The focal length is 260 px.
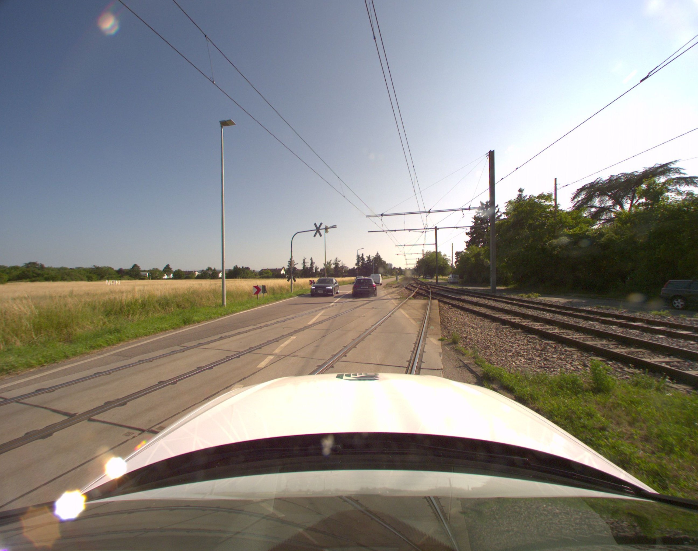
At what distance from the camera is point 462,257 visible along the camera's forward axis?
50267 millimetres

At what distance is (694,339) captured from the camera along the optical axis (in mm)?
6508

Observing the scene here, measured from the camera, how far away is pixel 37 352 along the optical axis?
5.00 m

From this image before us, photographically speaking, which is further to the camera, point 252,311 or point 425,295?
point 425,295

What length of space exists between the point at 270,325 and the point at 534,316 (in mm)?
9609

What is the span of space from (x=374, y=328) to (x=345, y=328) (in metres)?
0.87

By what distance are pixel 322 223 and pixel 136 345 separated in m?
17.3

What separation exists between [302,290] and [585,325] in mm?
20295

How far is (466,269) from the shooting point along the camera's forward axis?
4848 cm

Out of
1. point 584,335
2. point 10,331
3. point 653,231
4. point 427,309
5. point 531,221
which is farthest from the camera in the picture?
point 531,221

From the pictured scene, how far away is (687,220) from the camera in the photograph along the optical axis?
14.6 m

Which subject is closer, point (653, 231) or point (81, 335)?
point (81, 335)

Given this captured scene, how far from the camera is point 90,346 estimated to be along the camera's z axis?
561 centimetres

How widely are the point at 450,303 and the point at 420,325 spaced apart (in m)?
7.99

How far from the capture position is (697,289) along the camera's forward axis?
1176cm

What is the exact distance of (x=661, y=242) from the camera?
16189 mm

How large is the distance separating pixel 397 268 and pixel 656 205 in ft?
161

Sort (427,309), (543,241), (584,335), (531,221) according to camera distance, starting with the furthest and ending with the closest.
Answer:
(543,241) → (531,221) → (427,309) → (584,335)

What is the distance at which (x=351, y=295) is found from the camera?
20925mm

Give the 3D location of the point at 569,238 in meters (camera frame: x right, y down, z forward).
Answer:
(22.30, -3.61, 26.97)

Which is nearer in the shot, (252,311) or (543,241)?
(252,311)

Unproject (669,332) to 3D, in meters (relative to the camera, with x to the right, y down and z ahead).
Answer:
(8.64, 1.59, 7.15)

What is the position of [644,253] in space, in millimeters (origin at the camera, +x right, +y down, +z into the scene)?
(20417, -1404, 18363)
